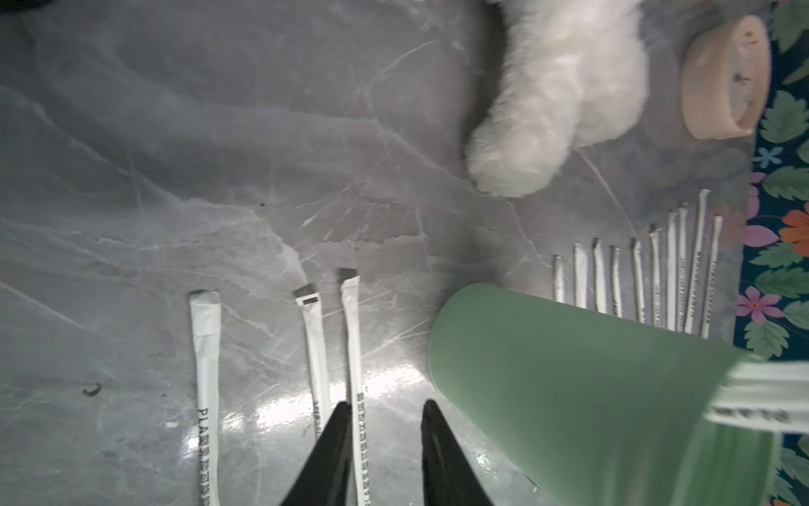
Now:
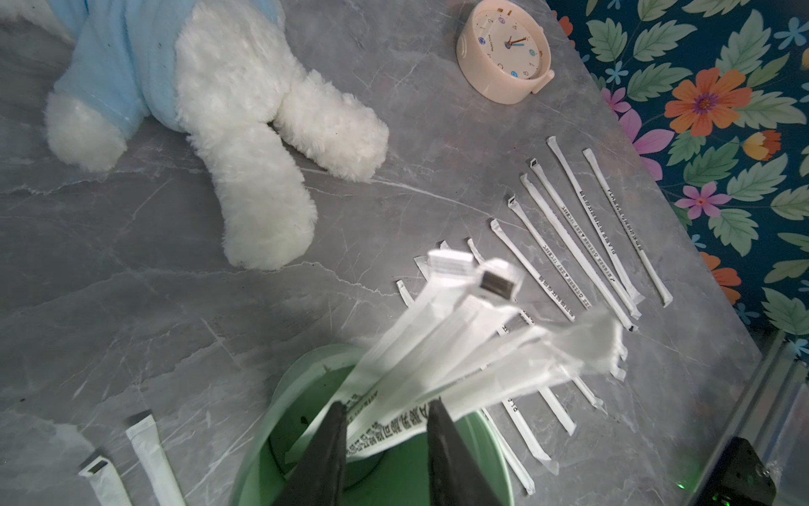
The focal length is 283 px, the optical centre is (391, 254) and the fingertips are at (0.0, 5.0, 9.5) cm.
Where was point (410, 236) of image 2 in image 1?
[580, 220]
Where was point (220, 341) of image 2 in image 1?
[422, 237]
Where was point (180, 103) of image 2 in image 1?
out of view
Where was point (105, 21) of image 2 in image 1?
out of view
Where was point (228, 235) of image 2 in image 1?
[487, 140]
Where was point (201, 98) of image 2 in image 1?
out of view
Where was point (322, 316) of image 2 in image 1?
[497, 257]
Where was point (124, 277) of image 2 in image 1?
[370, 126]
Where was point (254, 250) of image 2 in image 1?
[498, 169]
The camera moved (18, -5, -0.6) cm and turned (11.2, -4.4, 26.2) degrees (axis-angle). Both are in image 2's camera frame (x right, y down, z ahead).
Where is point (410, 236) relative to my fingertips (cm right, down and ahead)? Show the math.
In image 1: (580, 220)
Lens distortion: small
Without the rotation = (580, 220) rotated by (-11.2, 4.4, -26.2) degrees = (582, 187)
Shift in x = 582 - 410 = 172 px
Pixels from centre = 582 - 391 = 191 px
Depth = (focal length * move right - pixels from centre * move ahead) / shift = (283 * 18 - 191 * (-0.6)) / 172 = (5094 - (-114.6)) / 172 = 5208.6 / 172 = 30.3 cm
Right of the camera = (x - centre x) * depth / focal length = (410 - 391) * 30.3 / 283 = 2.0 cm
Down from the camera = (y - centre y) * depth / focal length = (236 - 254) * 30.3 / 283 = -1.9 cm
From the fingertips = (right, down, depth) - fingertips = (2.0, -1.9, 30.3) - (0.0, 5.0, 9.5) = (2.0, -6.9, 20.8) cm
Between the fingers? no
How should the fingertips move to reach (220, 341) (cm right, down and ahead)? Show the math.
In image 1: (422, 237)
Lens distortion: small
Without the rotation = (422, 237) rotated by (-11.2, 4.4, -26.2) degrees = (445, 274)
Shift in x = 445 - 220 = 225 px
Pixels from centre = 445 - 391 = 54 px
Depth = (focal length * move right - pixels from centre * move ahead) / shift = (283 * 18 - 54 * (-0.6)) / 225 = (5094 - (-32.4)) / 225 = 5126.4 / 225 = 22.8 cm
Right of the camera ≈ -13.7 cm
Down from the camera ≈ 6.6 cm
From the fingertips = (right, down, depth) - fingertips = (-13.7, 6.6, 22.8) - (0.0, 5.0, 9.5) = (-13.7, 1.6, 13.3) cm
Between the fingers? no
